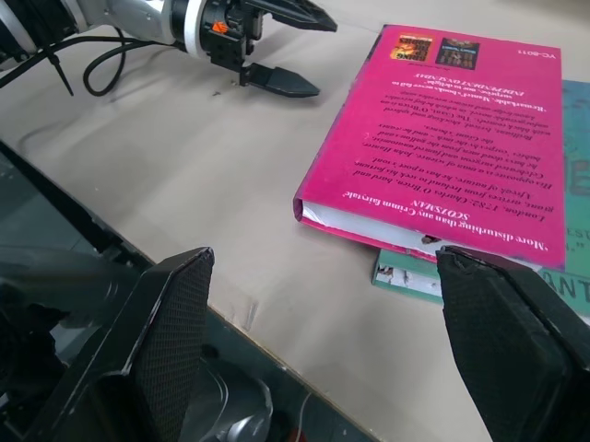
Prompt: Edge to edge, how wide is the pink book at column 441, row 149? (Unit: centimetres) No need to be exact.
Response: around 16 centimetres

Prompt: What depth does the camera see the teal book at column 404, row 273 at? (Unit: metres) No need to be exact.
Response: around 0.25 metres

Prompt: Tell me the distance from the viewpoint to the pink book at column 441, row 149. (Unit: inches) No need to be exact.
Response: around 10 inches

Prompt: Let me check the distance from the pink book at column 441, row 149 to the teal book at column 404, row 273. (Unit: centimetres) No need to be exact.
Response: around 9 centimetres

